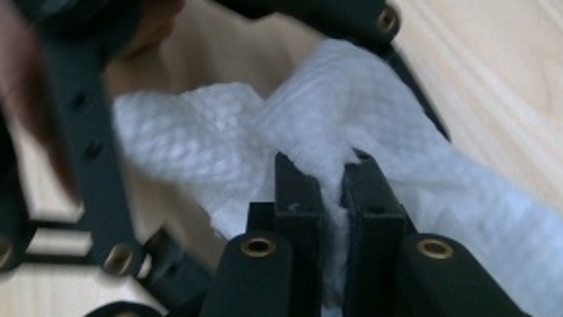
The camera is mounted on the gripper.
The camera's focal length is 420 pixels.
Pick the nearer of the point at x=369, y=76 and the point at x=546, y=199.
The point at x=369, y=76.

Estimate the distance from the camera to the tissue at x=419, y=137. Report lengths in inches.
About 3.9 inches.

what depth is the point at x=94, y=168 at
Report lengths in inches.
About 3.3 inches.

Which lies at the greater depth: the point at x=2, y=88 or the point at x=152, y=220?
The point at x=152, y=220.

